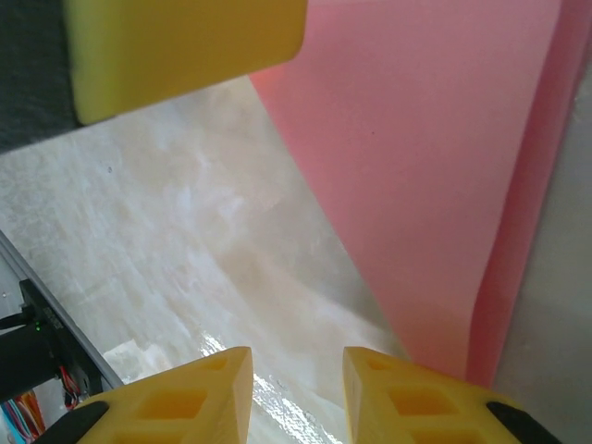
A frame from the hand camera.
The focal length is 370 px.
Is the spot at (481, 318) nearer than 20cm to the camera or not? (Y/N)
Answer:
Y
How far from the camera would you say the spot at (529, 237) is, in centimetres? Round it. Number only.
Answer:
7
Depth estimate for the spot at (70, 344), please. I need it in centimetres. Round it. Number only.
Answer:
33
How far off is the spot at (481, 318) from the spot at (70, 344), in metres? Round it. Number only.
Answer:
0.37
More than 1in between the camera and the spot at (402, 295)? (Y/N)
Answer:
Y
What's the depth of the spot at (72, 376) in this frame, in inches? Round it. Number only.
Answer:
13
